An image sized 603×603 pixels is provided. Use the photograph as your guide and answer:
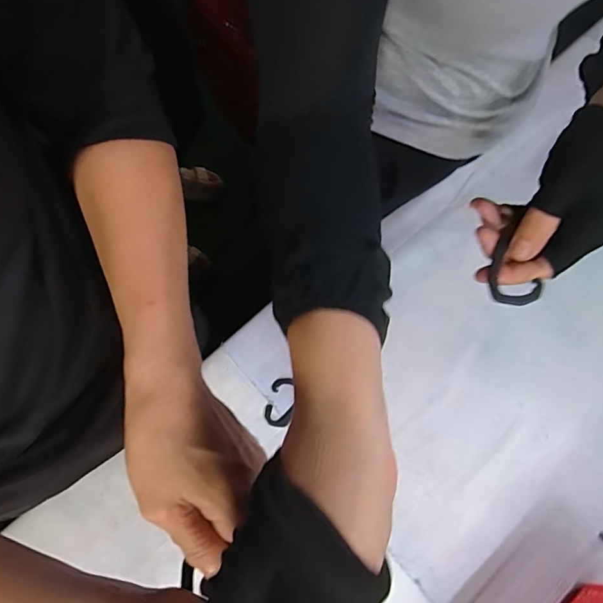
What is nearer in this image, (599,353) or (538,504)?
(538,504)

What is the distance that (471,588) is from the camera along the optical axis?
421mm

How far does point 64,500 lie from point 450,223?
52.0 cm

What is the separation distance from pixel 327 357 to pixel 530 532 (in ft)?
1.26

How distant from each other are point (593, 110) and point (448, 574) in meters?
0.40

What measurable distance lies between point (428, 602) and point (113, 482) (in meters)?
0.32

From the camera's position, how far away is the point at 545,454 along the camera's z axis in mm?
467

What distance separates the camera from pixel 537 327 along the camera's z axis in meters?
0.50

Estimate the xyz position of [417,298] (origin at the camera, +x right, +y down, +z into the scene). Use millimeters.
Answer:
(125, -2, 516)

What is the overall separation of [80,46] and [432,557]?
0.48m

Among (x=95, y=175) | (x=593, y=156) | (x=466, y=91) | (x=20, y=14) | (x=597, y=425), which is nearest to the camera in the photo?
(x=20, y=14)

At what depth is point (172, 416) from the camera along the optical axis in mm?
205

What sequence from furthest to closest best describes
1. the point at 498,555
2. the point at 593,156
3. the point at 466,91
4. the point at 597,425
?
the point at 597,425 → the point at 498,555 → the point at 466,91 → the point at 593,156

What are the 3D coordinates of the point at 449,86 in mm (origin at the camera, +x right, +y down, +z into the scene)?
(114, -171, 371)

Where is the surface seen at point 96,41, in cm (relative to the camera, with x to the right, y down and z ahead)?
(-11.0, -13.6, 22.4)

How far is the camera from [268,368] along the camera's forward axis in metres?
0.47

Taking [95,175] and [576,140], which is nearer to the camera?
[95,175]

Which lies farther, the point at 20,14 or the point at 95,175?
the point at 95,175

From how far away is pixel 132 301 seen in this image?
0.724 feet

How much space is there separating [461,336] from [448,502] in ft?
0.56

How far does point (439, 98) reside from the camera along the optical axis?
37.9 cm

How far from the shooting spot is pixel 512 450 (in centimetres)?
46.5

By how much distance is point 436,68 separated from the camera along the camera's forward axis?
1.160 feet
